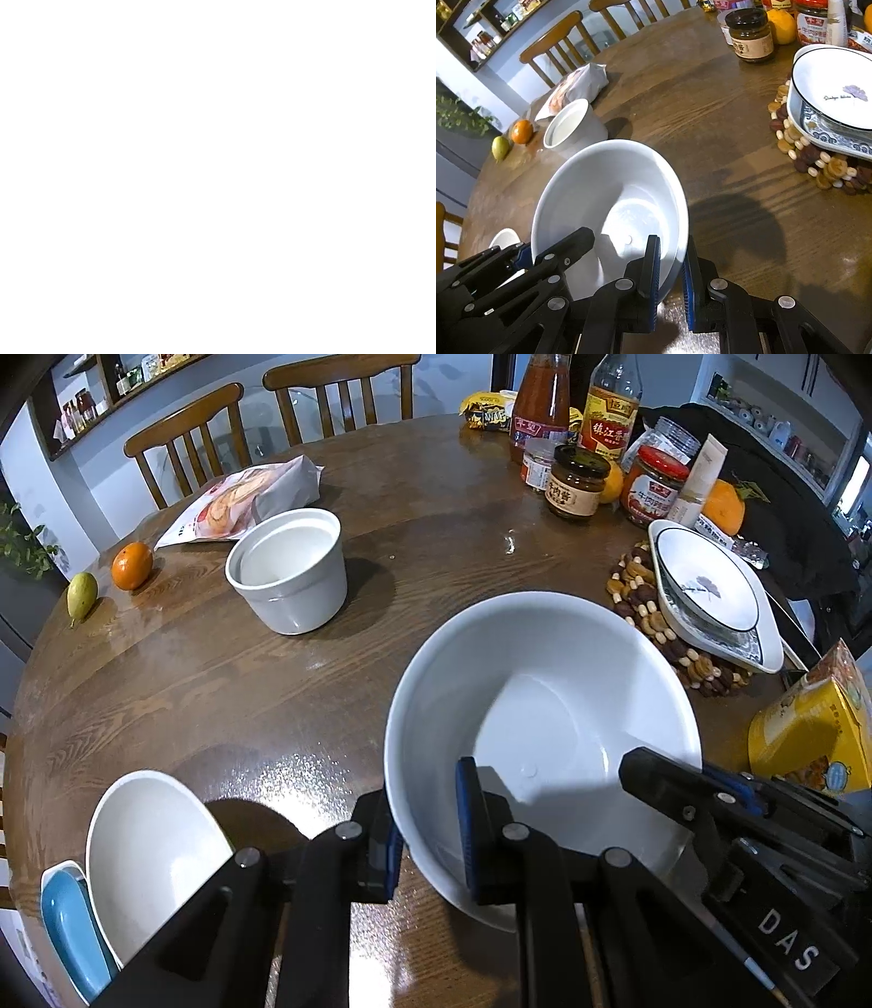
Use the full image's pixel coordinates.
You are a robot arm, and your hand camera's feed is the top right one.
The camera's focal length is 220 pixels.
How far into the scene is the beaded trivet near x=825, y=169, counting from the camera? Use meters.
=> 0.141 meters
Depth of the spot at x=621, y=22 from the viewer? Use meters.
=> 1.130 meters
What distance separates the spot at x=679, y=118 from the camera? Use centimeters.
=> 27.4 centimeters
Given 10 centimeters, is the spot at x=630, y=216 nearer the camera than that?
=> no
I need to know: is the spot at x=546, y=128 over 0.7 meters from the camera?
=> no
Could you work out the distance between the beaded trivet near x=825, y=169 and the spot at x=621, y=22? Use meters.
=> 1.418 meters
